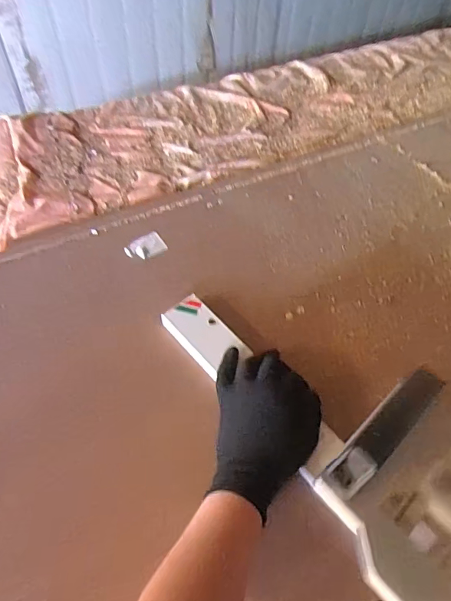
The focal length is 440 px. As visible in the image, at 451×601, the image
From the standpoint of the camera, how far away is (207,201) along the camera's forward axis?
2.159ft

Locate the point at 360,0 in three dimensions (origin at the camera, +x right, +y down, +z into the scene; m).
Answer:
(0.530, -1.176, 1.708)

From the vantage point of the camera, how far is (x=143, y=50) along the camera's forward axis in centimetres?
134.4

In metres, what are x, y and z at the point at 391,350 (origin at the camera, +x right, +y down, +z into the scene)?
(0.200, 0.060, 0.525)

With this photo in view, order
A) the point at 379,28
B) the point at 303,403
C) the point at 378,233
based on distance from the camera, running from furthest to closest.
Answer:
the point at 379,28 → the point at 378,233 → the point at 303,403

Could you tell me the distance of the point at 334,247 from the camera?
0.615 meters

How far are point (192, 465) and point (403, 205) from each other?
1.598 ft

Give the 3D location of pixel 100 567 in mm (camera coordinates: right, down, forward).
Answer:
(-122, 261, 427)

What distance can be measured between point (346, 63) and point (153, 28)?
0.677 meters

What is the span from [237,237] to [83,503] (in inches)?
15.00

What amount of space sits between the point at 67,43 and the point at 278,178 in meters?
0.909

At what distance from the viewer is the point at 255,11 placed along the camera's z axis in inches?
56.85

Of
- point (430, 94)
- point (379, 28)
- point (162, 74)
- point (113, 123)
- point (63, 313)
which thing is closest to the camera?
point (63, 313)

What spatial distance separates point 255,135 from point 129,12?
0.771 meters

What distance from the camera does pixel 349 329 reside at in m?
0.540

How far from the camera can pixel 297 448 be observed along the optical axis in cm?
42.4

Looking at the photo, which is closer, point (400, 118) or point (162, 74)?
point (400, 118)

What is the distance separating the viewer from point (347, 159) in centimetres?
72.7

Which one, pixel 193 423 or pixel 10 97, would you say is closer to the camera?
pixel 193 423

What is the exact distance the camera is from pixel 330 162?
0.722m

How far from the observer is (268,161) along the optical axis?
756mm

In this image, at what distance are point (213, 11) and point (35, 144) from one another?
0.969 meters

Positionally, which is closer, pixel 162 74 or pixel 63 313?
pixel 63 313
